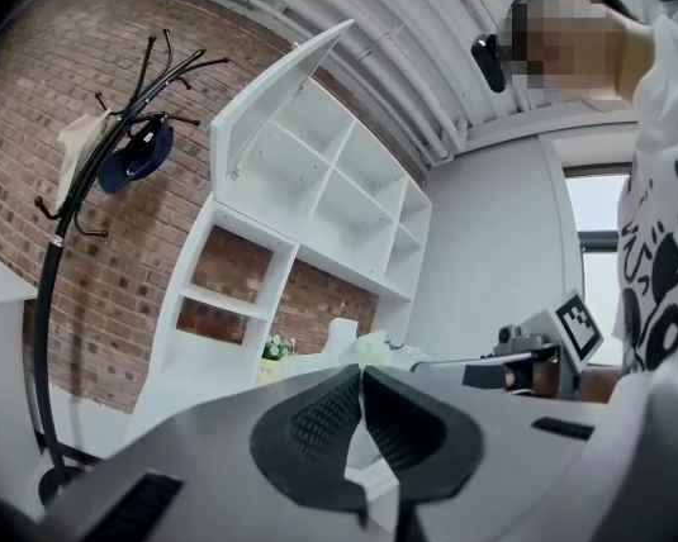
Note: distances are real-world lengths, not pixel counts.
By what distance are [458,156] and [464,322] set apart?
5.090 ft

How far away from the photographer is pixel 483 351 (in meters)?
0.878

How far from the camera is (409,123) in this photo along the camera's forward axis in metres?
1.231

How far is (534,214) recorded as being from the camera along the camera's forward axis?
0.844m

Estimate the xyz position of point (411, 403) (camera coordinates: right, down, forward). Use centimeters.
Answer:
(2.8, 5.3, 6.4)

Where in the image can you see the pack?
(378, 351)

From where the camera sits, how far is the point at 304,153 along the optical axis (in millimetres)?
652

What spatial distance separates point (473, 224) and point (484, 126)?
3.278 feet

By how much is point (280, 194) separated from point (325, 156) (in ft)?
0.882

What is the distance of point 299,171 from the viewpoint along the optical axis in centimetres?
76.3

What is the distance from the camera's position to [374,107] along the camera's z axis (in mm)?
1242

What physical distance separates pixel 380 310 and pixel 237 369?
32.70 inches

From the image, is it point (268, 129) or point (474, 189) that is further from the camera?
point (474, 189)

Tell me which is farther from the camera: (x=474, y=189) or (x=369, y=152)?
(x=474, y=189)

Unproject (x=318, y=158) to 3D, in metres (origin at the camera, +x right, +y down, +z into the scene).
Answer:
(-0.082, -0.419, 0.660)

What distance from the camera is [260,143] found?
0.652 meters

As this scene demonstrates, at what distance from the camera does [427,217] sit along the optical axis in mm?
1124

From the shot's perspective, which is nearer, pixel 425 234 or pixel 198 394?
pixel 198 394
